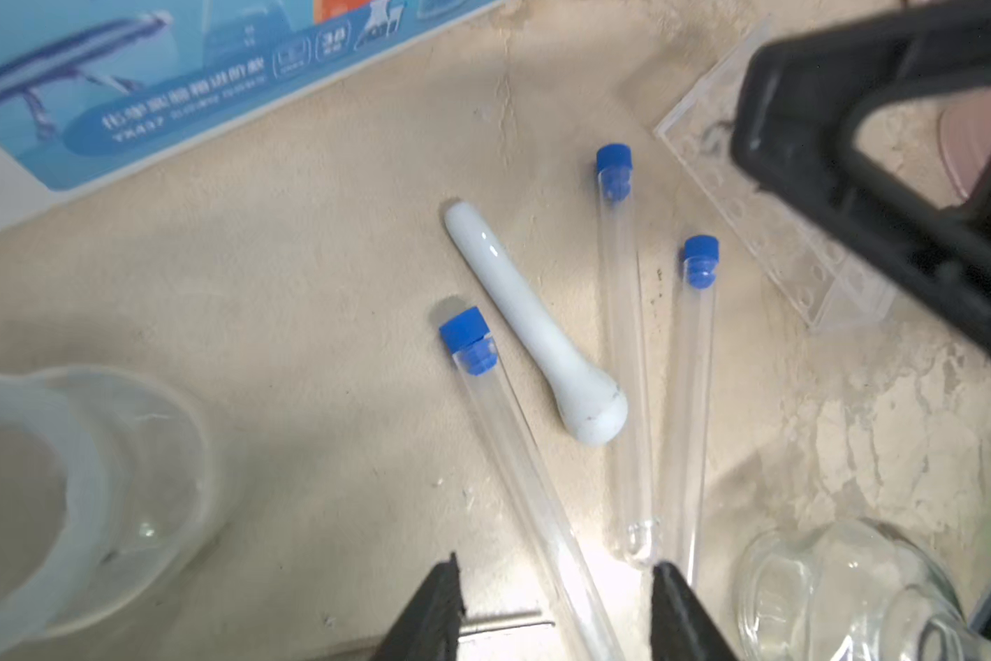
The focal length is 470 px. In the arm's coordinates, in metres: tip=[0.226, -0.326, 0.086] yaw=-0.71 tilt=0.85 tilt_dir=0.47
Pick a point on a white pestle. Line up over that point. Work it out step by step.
White pestle: pixel (535, 324)
Where the gripper would land: (464, 549)
Gap right in the image ≈ 0.020 m
Gap up in the image ≈ 0.073 m
Image right, in the arm's axes = (cos(yaw), sin(yaw)) = (cos(-0.71), sin(-0.71)) = (0.758, -0.652)
Image up, in the arm's axes = (-sin(yaw), cos(yaw)) = (0.652, 0.758)
Move = gap right * image right + gap up * image up = 0.020 * (0.758, -0.652) + 0.073 * (0.652, 0.758) = (0.063, 0.042) m
Target = tip + move = (0.226, -0.326) + (0.063, 0.042) = (0.289, -0.284) m
Distance to move = sqrt(0.063^2 + 0.042^2) = 0.076 m
Already lined up (within 0.02 m)? 0.076 >= 0.02, so no
